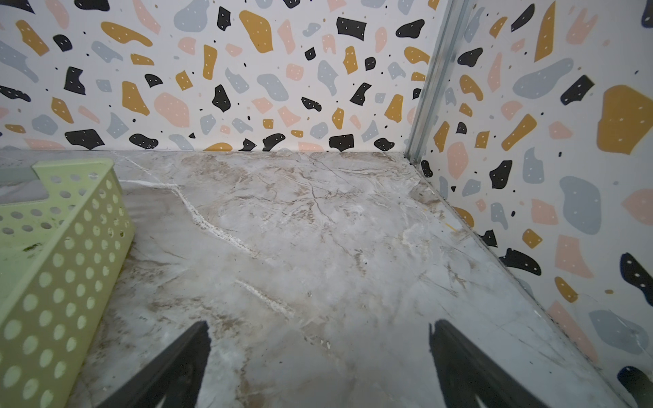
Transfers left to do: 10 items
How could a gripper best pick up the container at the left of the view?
Grip it gently by its upper rim and lift it while keeping it level.
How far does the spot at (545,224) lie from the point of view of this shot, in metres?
About 0.284 meters.
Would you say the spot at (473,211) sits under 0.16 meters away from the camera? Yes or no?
no
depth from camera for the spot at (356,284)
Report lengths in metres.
Close to 0.235 meters.
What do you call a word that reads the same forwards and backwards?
A palindrome
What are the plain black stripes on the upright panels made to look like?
The panels don't have plain black stripes; they have scattered, irregular patches in several colours on white.
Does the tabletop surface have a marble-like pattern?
Yes, it does.
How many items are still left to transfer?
There are 10 items left to transfer.
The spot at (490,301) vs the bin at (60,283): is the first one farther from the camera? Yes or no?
yes
